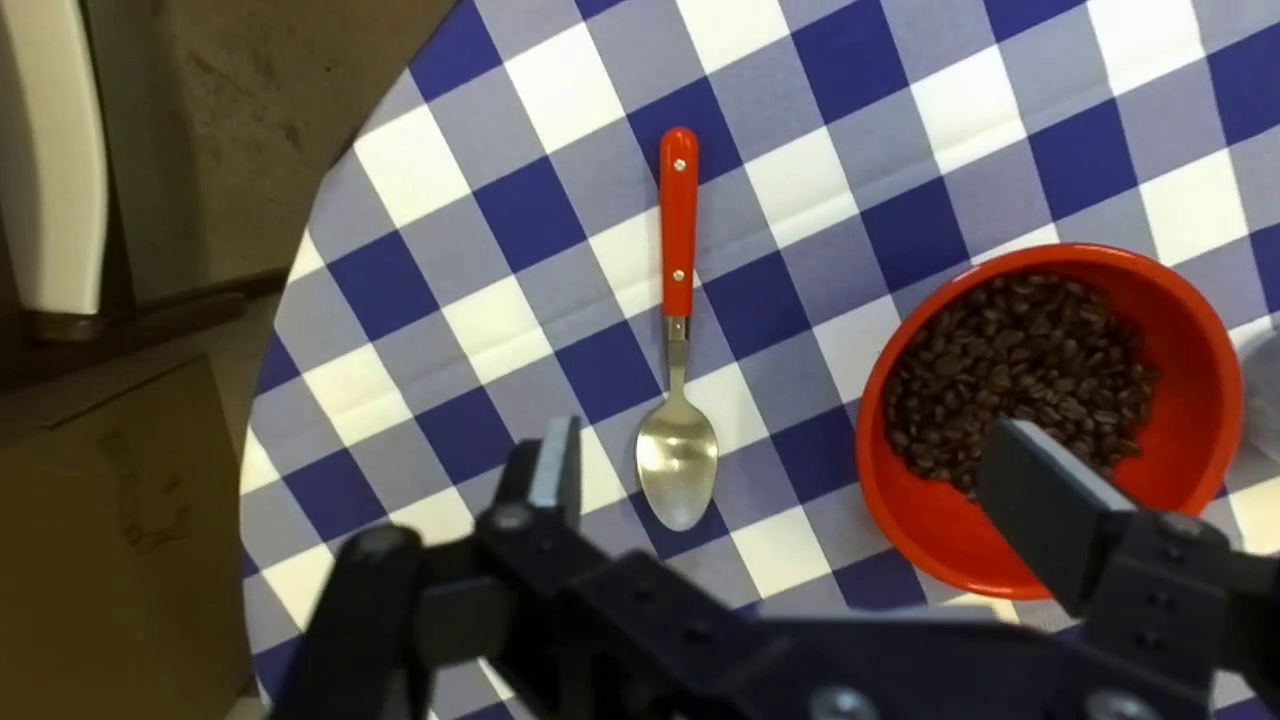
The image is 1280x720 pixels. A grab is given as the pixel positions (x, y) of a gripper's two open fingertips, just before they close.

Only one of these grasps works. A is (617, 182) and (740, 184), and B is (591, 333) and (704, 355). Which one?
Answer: A

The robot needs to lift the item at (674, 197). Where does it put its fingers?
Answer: [[639, 252], [718, 252]]

